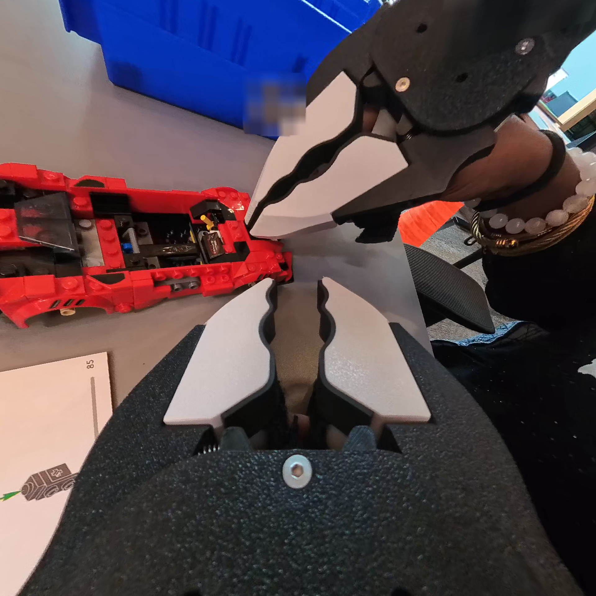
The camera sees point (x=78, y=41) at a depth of 20 centimetres.
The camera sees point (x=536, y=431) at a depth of 17 centimetres.
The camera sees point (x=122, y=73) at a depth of 19 centimetres.
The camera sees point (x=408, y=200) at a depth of 11 centimetres.
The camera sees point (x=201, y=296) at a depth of 15 centimetres.
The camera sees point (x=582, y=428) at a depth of 16 centimetres.
